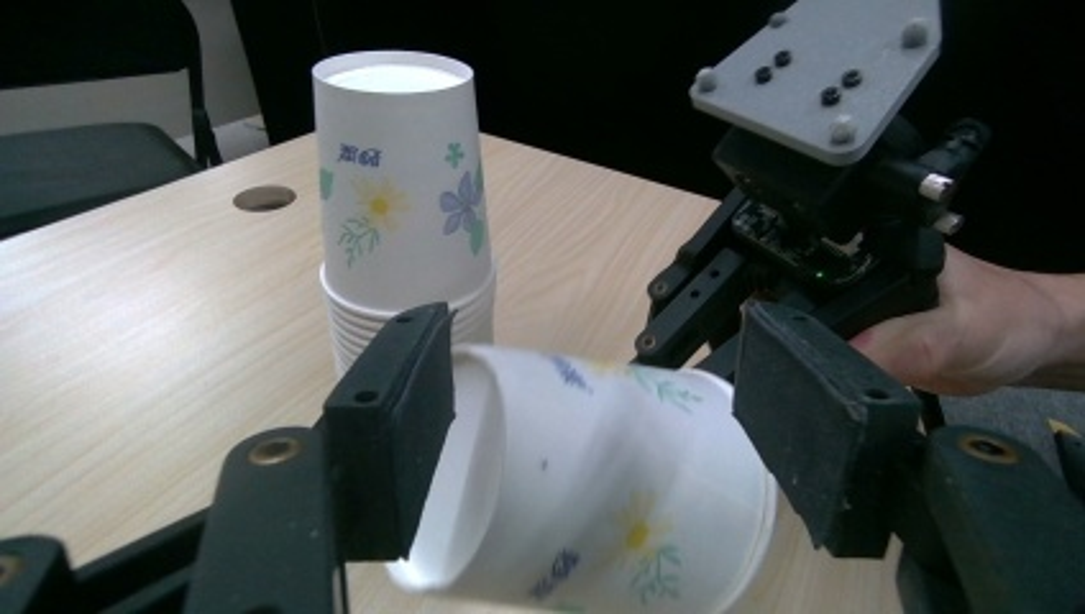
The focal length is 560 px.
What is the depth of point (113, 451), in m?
0.266
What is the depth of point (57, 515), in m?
0.239
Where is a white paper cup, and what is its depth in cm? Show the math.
Location: (408, 259)
Edges: (321, 186), (481, 172)
Span in the image = √((481 - 321)² + (186 - 172)²) = 161 px
True span ≈ 5.7 cm
Depth = focal length × true span / span in the image = 560 × 5.7 / 161 = 19.8 cm
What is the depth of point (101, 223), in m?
0.424
